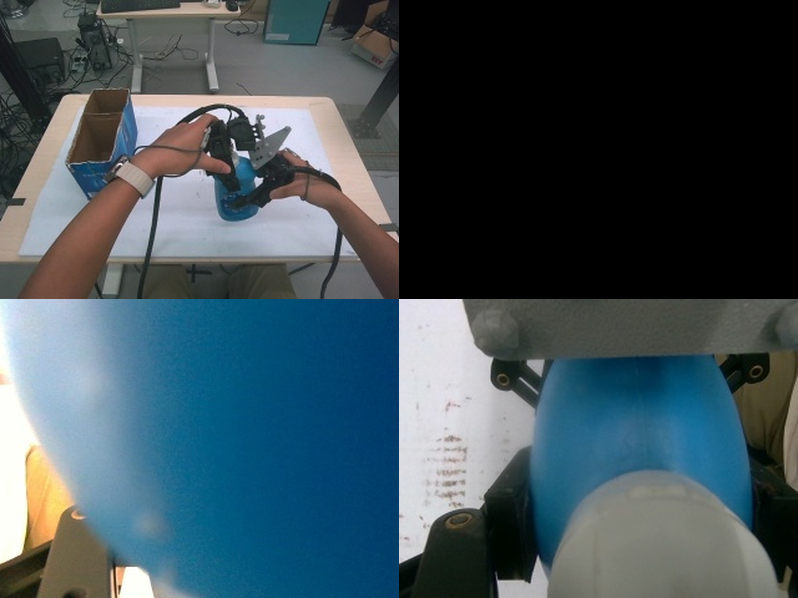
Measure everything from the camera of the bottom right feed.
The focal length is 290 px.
Depth to the white cap at (x=665, y=548), please. (in cm) Leave out the unit.
4.9
Pick the nearer of the spot at (x=477, y=574) and the spot at (x=577, y=403).
spot at (x=477, y=574)
distance from camera to the spot at (x=579, y=396) (cm)? Leave out the unit.
7.4
Estimate the camera's range to the spot at (x=720, y=436). (in cm) Leave out the unit.
7.4
Range to the spot at (x=550, y=407) (cm)? Leave out the unit.
8.0
Need depth of the spot at (x=619, y=406) from the camera. (in cm) Leave out the unit.
7.0
Could you estimate how far the spot at (x=617, y=375) is from the camera (cm)? Leave out the unit.
7.2
